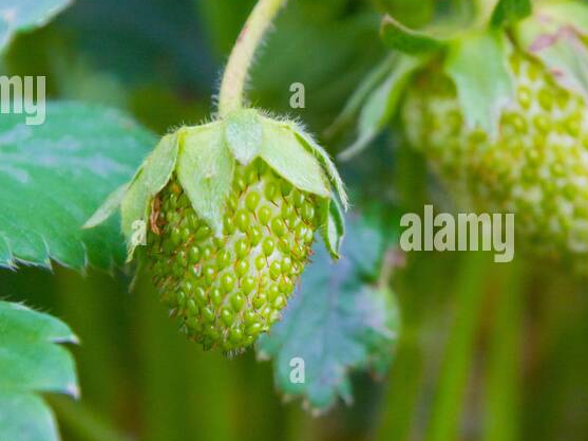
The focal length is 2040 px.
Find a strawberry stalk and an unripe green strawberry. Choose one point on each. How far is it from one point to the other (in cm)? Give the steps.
Strawberry stalk: at (274, 8), depth ~ 23.6 cm
Unripe green strawberry: at (230, 220), depth ~ 22.0 cm
Difference in the image plane ~ 2.5 cm
Depth difference = 23.6 - 22.0 = 1.6 cm
Straight-line distance = sqrt(difference in the image plane**2 + depth difference**2) = sqrt(2.5**2 + 1.6**2) = 3.0 cm
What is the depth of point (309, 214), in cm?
22.6
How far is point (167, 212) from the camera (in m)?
0.224
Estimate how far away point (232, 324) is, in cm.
21.9
